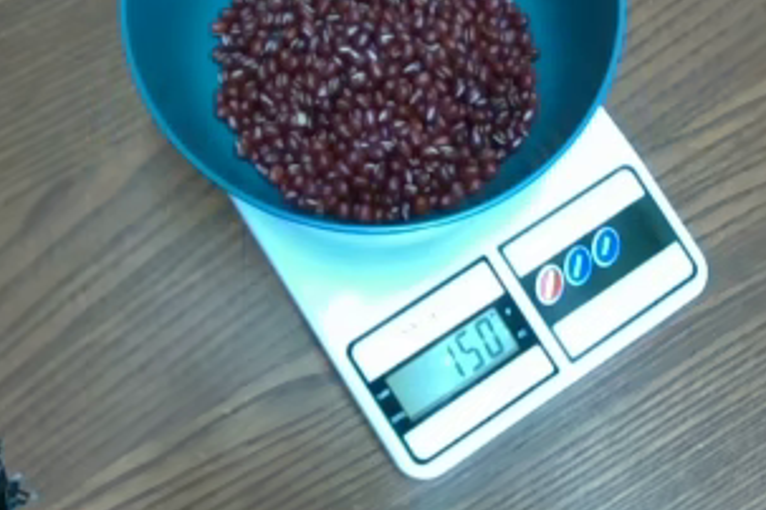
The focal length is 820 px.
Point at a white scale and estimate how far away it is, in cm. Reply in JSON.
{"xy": [468, 311], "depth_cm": 32.9}
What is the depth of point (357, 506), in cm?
32.7
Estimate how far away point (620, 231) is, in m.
0.341
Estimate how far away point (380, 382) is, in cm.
32.1
